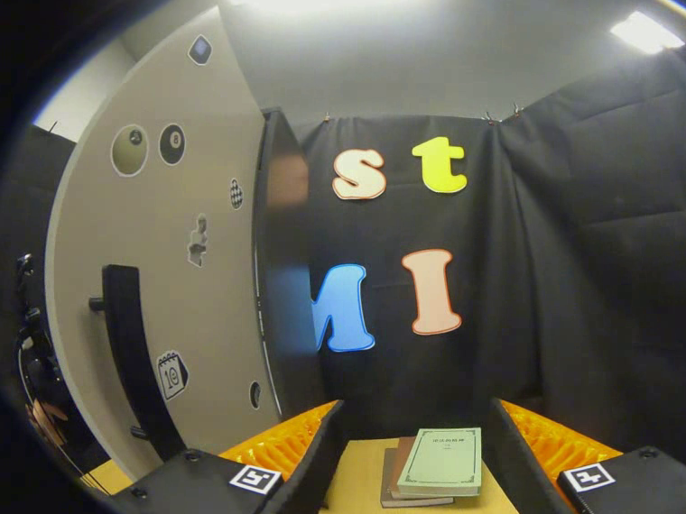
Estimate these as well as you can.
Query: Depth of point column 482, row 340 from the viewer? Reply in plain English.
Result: I'd estimate 789 mm.
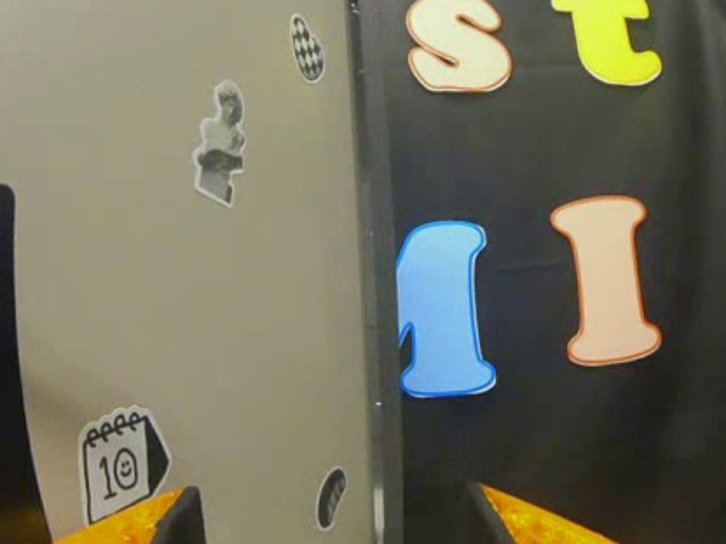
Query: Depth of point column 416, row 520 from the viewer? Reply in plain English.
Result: I'd estimate 829 mm.
